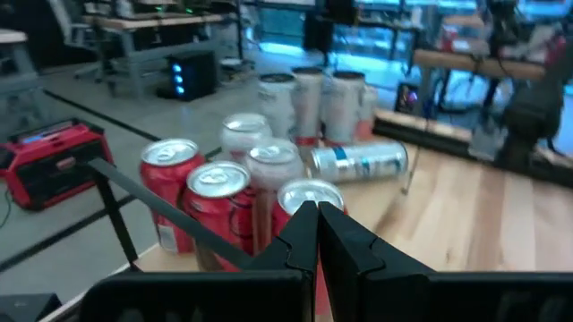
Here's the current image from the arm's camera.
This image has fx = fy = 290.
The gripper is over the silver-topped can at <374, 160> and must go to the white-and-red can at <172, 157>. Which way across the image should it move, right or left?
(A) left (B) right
A
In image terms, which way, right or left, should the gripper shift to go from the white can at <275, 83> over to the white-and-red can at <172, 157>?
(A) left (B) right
A
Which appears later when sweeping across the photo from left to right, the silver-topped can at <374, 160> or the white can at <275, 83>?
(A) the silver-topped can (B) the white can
A
